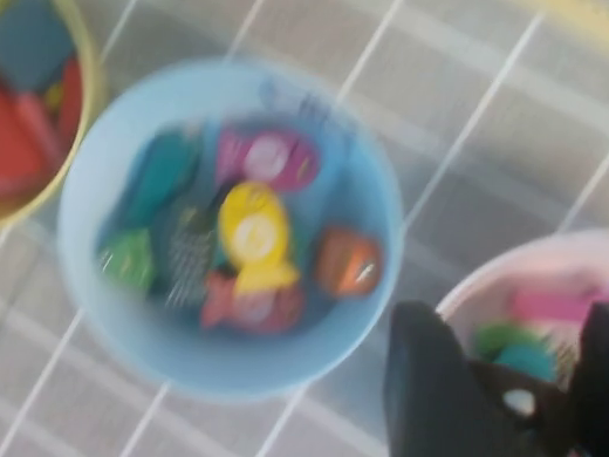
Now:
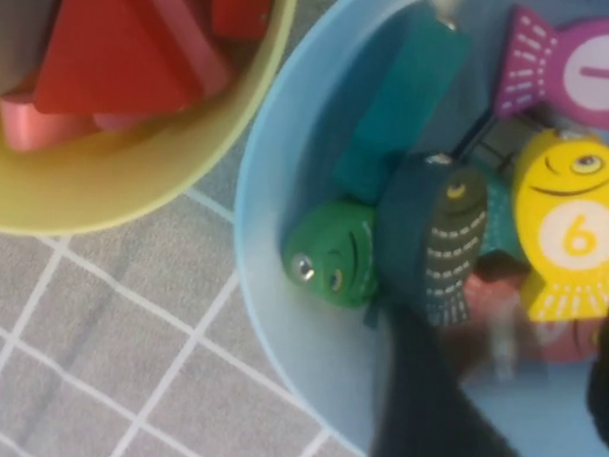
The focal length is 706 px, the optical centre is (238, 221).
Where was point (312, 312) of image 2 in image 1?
[117, 296]
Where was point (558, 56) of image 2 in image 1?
[243, 149]
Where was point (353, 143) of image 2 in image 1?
[140, 193]
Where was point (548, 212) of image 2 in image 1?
[238, 223]
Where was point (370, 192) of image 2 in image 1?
[150, 221]
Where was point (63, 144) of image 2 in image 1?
out of view
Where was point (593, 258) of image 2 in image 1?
[262, 250]
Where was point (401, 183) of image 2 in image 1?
[164, 213]
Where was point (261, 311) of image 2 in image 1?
[80, 284]
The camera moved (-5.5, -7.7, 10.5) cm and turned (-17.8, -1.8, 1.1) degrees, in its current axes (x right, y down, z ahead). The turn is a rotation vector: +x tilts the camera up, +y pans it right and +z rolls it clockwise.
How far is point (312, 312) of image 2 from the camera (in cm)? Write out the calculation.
In image 1: (117, 296)
Lens distortion: small
With the camera's turn undone = (117, 296) rotated by (17.8, 1.8, -1.1) degrees = (138, 77)
Shift in y = 77 - 312 = -235 px
Pixels from centre = 77 - 221 = -144 px
Depth = (focal length * move down - pixels from centre * move ahead) / shift = (706 * (-7.7) - (-144) * 10.5) / (-235) = (-5436.2 - (-1512)) / (-235) = -3924.2 / (-235) = 16.7 cm
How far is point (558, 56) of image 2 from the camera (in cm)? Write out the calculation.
In image 1: (243, 149)
Lens distortion: small
With the camera's turn undone = (243, 149) rotated by (17.8, 1.8, -1.1) degrees = (263, -88)
Shift in x = 263 - 558 = -295 px
Pixels from centre = 263 - 238 = 25 px
Depth = (focal length * move right - pixels from centre * move ahead) / shift = (706 * (-5.5) - 25 * 10.5) / (-295) = (-3883 - 262.5) / (-295) = -4145.5 / (-295) = 14.1 cm
